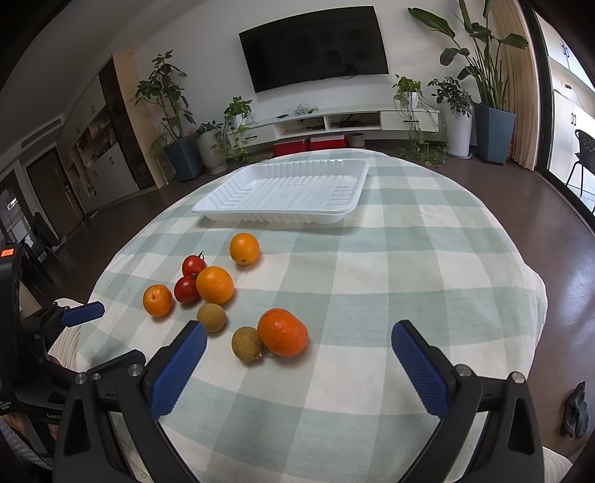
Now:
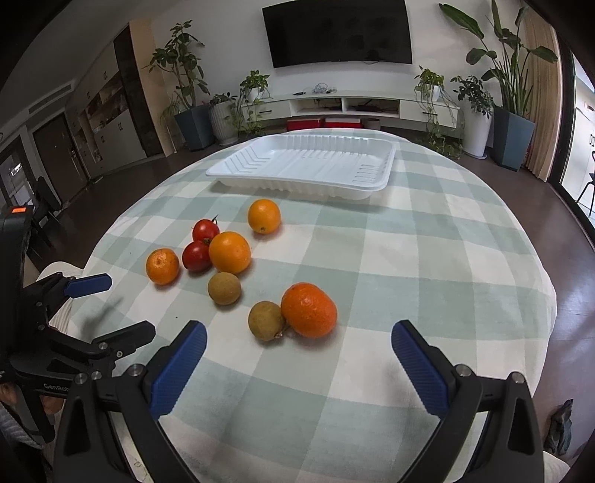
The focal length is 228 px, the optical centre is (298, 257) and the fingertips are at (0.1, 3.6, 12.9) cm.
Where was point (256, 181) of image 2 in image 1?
[237, 215]
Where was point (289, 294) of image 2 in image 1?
[262, 320]
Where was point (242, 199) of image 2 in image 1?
[226, 233]
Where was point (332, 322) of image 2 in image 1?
[302, 341]
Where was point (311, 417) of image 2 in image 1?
[289, 427]
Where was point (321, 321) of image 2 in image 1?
[290, 342]
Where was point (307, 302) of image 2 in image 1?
[276, 326]
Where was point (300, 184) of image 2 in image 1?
[277, 215]
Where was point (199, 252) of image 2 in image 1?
[188, 286]
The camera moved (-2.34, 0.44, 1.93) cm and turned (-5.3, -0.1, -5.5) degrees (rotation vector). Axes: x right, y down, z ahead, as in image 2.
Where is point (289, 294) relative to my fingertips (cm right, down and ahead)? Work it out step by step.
Match in image 1: (262, 320)
Lens distortion: small
Without the rotation = (262, 320) rotated by (5.3, 0.1, 5.5) degrees = (258, 294)
Shift in x = 258 - 289 = -31 px
Pixels from centre = 258 - 298 = -40 px
Depth = (focal length × move right - pixels from centre × move ahead) / shift = (228 × (-2.34) - (-40) × 1.93) / (-31) = (-533.52 - (-77.2)) / (-31) = -456.32 / (-31) = 14.7 cm
Right of the camera = (x - centre x) × depth / focal length = (289 - 298) × 14.7 / 228 = -0.6 cm
Down from the camera = (y - centre y) × depth / focal length = (294 - 257) × 14.7 / 228 = 2.4 cm
From the fingertips = (right, down, depth) - fingertips = (-0.6, 2.4, 14.7) - (0.1, 3.6, 12.9) = (-0.7, -1.2, 1.8) cm
Between the fingers? no
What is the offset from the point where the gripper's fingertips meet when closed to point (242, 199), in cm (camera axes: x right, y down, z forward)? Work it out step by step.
Match in image 1: (226, 233)
Lens distortion: small
Without the rotation = (226, 233) rotated by (5.3, 0.1, 5.5) degrees = (229, 205)
Shift in x = 229 - 242 = -13 px
Pixels from centre = 229 - 298 = -69 px
Depth = (focal length × move right - pixels from centre × move ahead) / shift = (228 × (-2.34) - (-69) × 1.93) / (-13) = (-533.52 - (-133.17)) / (-13) = -400.35 / (-13) = 30.8 cm
Right of the camera ≈ -7.8 cm
Down from the camera ≈ -8.2 cm
From the fingertips = (right, down, depth) - fingertips = (-7.8, -8.2, 30.8) - (0.1, 3.6, 12.9) = (-7.9, -11.8, 17.9) cm
Between the fingers? no
